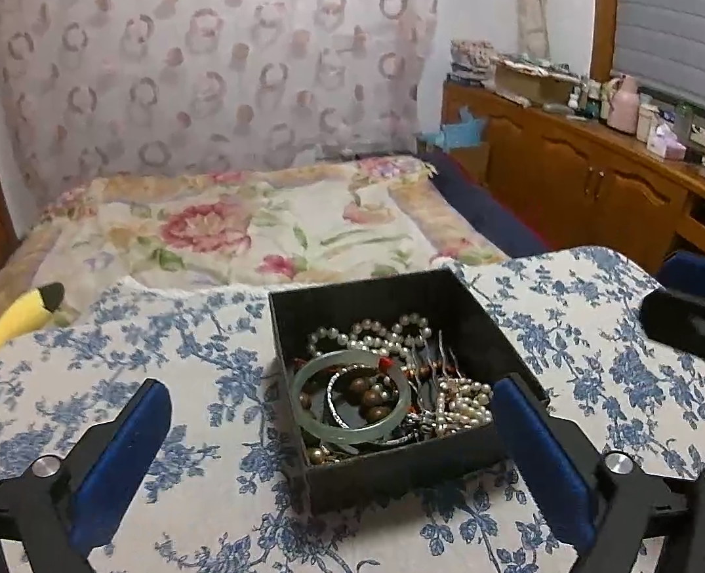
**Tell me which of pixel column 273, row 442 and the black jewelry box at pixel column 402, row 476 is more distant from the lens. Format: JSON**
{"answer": "pixel column 273, row 442"}

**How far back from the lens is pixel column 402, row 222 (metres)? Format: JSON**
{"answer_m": 1.068}

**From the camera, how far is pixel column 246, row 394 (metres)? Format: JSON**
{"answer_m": 0.254}

